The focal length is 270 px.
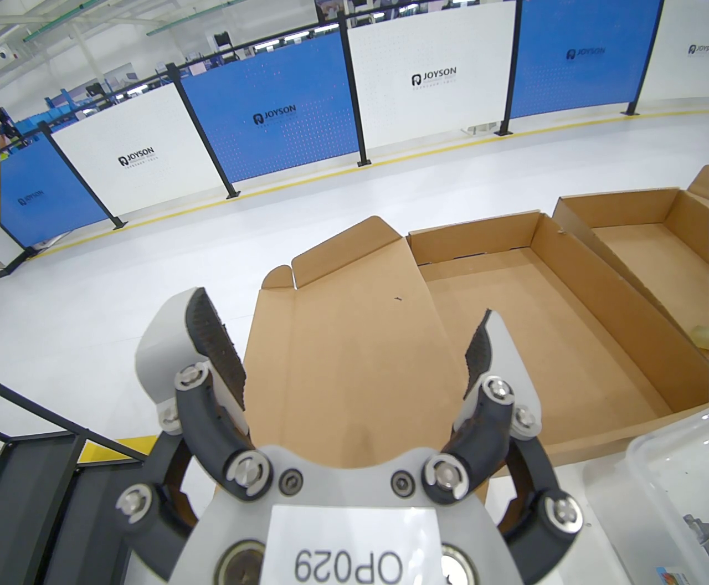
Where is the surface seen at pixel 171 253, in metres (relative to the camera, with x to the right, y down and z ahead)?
(-1.354, -0.352, 2.030)

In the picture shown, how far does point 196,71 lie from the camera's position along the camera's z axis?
203.7 cm

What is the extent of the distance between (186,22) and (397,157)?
333.6 centimetres

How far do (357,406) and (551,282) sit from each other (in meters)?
0.333

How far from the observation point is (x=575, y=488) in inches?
8.15

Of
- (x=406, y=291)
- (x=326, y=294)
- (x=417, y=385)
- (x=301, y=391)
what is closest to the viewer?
(x=417, y=385)

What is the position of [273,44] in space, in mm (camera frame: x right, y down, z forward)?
(-623, -2225, 2183)

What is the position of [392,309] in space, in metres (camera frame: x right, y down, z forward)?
(0.058, 0.013, 0.321)

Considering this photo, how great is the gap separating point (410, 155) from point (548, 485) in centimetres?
291.0

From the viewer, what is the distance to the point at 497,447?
0.230 ft

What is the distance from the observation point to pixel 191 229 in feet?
7.421

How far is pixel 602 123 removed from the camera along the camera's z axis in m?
2.372

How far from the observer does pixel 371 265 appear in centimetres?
39.2

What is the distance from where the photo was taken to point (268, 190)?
2554 mm

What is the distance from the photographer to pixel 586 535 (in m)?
0.184

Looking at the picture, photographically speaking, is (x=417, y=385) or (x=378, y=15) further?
(x=378, y=15)

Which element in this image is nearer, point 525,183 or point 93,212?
point 525,183

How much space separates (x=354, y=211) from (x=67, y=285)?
7.780ft

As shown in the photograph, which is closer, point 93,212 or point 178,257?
point 178,257

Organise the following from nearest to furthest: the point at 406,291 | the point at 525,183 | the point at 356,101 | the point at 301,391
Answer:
the point at 301,391
the point at 406,291
the point at 525,183
the point at 356,101

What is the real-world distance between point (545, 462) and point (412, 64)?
2.957 m

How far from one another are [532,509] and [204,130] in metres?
3.035

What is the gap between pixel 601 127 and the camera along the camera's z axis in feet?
7.542
